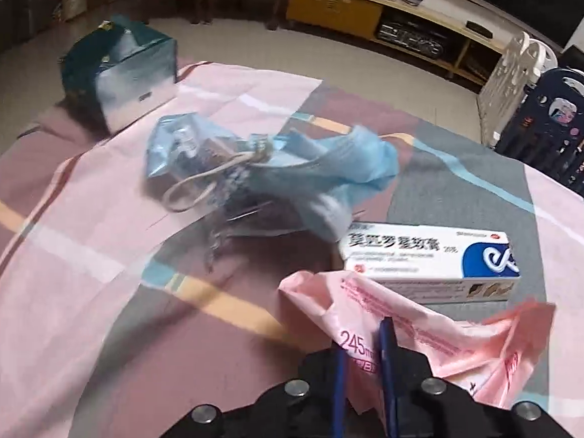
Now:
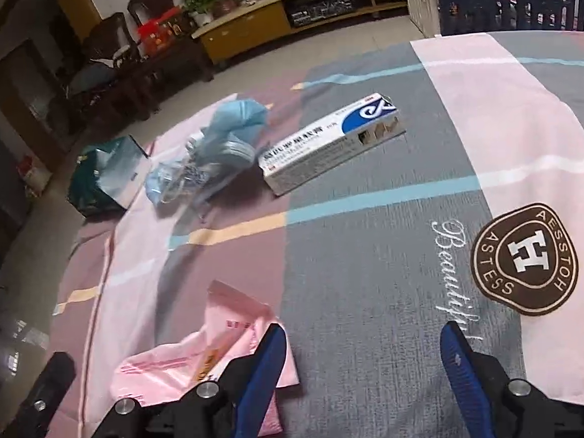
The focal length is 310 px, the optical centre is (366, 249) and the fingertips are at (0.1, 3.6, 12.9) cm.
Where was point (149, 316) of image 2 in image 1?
[77, 381]
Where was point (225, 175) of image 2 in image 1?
[282, 224]
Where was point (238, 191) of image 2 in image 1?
[280, 250]
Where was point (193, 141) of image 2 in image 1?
[268, 147]
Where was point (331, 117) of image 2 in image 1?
[451, 233]
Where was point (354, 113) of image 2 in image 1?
[477, 248]
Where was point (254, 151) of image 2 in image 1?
[348, 224]
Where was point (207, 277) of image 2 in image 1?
[181, 370]
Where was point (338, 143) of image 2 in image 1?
[450, 283]
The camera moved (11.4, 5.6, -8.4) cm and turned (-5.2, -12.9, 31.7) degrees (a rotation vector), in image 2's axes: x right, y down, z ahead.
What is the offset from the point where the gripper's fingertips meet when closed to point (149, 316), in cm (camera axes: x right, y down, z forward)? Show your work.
Same point in image 1: (77, 381)
Lens distortion: too large to triangulate
Depth by eye: about 20.6 cm
Right of the camera: about -18.1 cm
Down from the camera: about 5.6 cm
Offset = (right, down, depth) - fingertips = (-18.1, 5.6, 20.6) - (0.1, 3.6, 12.9) = (-18.2, 2.0, 7.7) cm
Between the fingers? no
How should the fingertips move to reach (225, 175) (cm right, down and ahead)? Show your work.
Same point in image 1: (282, 224)
Lens distortion: too large to triangulate
Depth by eye: about 24.9 cm
Right of the camera: about -12.6 cm
Down from the camera: about -6.6 cm
Offset = (right, down, depth) - fingertips = (-12.6, -6.6, 24.9) - (0.1, 3.6, 12.9) = (-12.7, -10.2, 12.0) cm
Between the fingers? no
